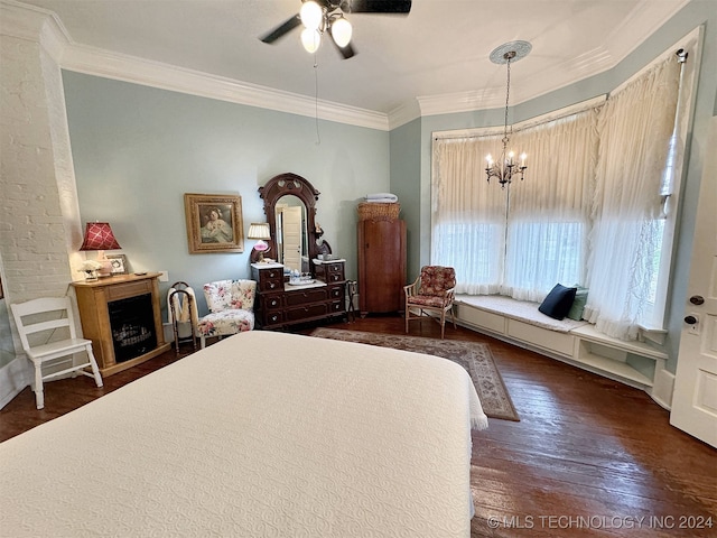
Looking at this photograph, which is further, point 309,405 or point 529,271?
point 529,271

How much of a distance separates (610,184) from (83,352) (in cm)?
534

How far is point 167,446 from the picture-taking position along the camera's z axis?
93 centimetres

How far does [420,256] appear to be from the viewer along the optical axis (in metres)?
4.41

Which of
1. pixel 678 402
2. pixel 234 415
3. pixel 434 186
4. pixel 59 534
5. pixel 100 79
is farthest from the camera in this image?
pixel 434 186

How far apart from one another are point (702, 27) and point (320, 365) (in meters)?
3.33

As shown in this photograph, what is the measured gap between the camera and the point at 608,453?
177 cm

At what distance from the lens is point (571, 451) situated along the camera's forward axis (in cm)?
179

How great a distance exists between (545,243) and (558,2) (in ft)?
7.56

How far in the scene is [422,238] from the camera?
14.3 ft

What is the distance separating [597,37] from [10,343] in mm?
6031

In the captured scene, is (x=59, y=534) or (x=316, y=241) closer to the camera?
(x=59, y=534)

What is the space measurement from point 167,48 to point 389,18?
2.22 m

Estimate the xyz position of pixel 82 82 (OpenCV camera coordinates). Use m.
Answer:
(-2.75, -1.86, 2.84)

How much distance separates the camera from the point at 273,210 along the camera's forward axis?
387 cm

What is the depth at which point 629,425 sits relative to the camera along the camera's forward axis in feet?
6.61

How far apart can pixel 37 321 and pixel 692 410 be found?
522 centimetres

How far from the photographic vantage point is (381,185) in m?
4.79

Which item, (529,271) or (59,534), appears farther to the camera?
(529,271)

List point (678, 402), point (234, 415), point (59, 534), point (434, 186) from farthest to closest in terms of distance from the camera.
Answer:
1. point (434, 186)
2. point (678, 402)
3. point (234, 415)
4. point (59, 534)

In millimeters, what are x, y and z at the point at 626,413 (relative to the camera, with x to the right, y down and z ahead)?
(2020, 1084, 2146)

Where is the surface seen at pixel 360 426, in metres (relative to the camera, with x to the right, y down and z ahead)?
(0.01, 0.56, 1.01)

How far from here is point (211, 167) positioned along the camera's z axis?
11.5 feet
